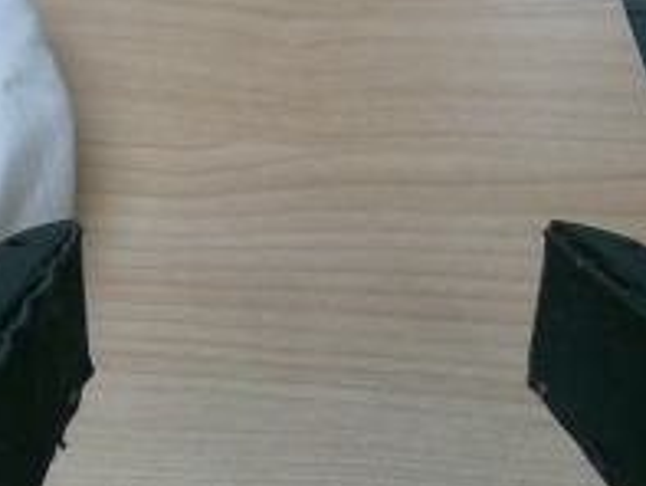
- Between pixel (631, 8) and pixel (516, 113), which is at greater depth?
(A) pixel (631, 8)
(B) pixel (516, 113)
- A
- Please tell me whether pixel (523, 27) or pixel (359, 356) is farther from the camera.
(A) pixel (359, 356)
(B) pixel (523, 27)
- B
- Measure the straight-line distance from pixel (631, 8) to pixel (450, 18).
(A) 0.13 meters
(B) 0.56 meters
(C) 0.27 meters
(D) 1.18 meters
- D
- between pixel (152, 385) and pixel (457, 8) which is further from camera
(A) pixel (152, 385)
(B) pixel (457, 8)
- B
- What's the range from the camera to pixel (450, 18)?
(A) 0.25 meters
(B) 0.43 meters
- A
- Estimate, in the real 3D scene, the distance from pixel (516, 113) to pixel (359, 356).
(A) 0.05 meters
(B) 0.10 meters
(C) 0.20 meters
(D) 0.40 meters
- B
